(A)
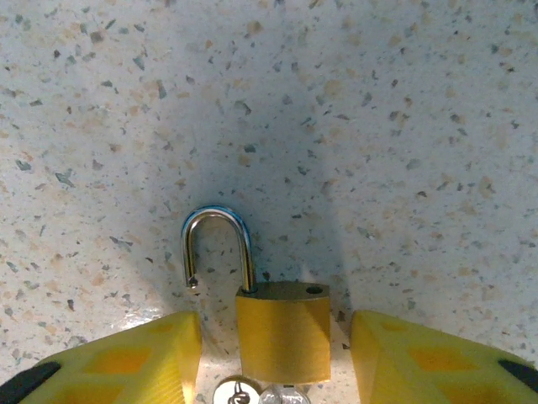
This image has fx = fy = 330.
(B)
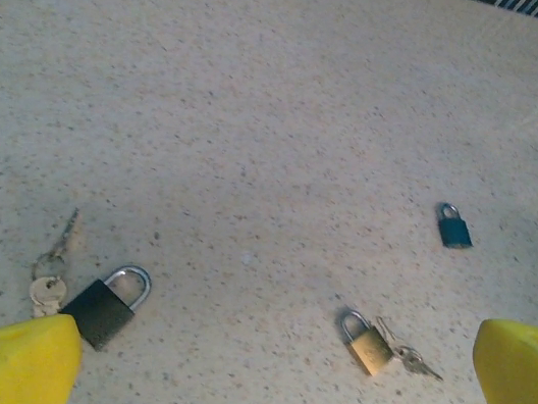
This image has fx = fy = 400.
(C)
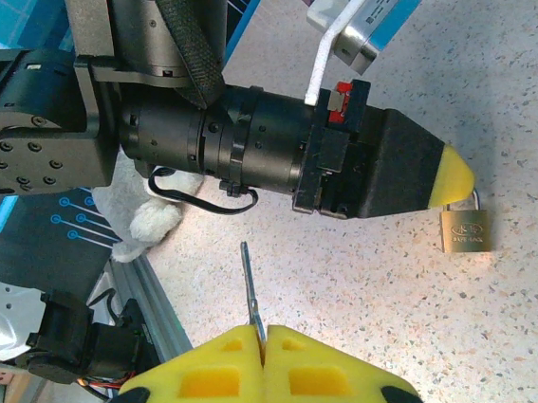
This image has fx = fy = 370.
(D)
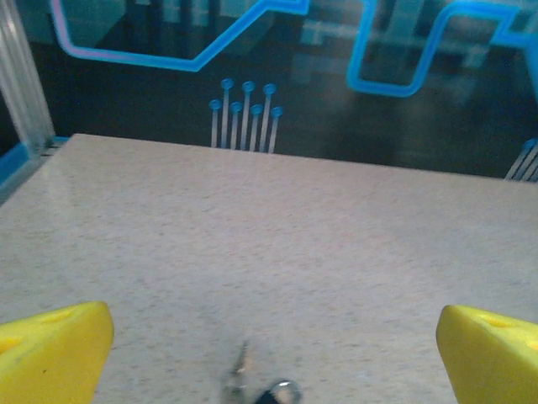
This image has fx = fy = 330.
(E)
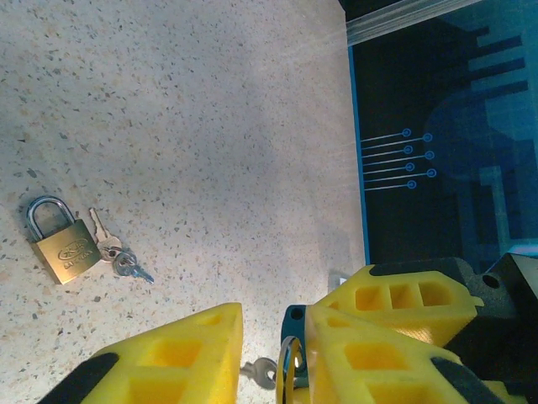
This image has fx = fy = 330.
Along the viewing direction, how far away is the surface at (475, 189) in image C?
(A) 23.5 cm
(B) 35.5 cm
(A)

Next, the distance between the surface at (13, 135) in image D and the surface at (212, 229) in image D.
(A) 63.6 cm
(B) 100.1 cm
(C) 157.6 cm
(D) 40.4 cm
(D)

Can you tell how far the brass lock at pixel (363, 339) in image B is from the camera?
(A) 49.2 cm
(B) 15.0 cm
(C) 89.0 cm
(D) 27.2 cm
(D)

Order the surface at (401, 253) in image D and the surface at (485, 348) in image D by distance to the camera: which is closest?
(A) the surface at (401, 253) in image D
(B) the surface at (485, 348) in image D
(B)

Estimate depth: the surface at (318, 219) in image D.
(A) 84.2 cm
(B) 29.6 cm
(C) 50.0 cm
(C)

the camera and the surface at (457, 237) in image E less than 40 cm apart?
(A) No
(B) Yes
(A)

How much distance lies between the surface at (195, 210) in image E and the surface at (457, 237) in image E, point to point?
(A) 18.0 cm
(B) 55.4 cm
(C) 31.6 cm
(B)

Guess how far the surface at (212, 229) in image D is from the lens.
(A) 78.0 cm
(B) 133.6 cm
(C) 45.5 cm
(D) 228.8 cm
(C)

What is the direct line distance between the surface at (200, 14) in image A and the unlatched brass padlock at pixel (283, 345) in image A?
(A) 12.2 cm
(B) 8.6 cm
(B)

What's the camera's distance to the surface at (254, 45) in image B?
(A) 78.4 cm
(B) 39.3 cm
(B)

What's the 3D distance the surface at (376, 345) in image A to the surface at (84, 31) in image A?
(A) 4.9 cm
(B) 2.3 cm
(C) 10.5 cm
(C)

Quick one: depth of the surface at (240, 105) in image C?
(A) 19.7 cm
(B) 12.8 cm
(A)

